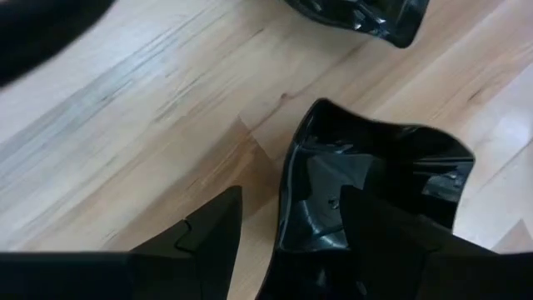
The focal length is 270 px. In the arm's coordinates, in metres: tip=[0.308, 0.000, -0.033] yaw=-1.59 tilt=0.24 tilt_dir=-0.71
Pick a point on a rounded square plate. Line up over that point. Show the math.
Rounded square plate: at (325, 187)
Going straight down, the gripper lands at: (282, 185)
Error right in the image ≈ 0.018 m
Error up in the image ≈ 0.000 m
Image right, in the arm's axes = (cos(yaw), sin(yaw)) = (cos(-1.59), sin(-1.59)) = (-0.019, -1.000)
Image up, in the arm's axes = (-sin(yaw), cos(yaw)) = (1.000, -0.019)
Move = error right × image right + error up × image up = 0.018 × (-0.019, -1.000) + 0.000 × (1.000, -0.019) = (0.000, -0.018) m
Target = tip + move = (0.308, 0.000) + (0.000, -0.018) = (0.308, -0.018) m
Length of the move = √(0.000² + (-0.018)²) = 0.018 m
Lined up before the move (within 0.02 m)? 0.018 < 0.02, so yes
